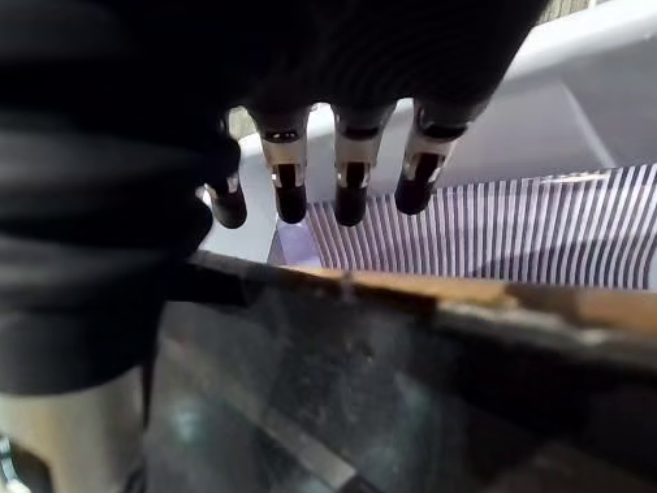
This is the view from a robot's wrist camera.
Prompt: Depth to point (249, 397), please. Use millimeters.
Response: Approx. 107 mm

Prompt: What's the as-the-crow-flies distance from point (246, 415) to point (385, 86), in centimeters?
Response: Approx. 9 cm

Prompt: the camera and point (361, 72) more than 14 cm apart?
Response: Nope

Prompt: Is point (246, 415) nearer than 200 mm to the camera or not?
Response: Yep

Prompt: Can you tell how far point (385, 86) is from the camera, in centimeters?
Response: Approx. 8 cm

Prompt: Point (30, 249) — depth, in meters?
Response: Approx. 0.05 m

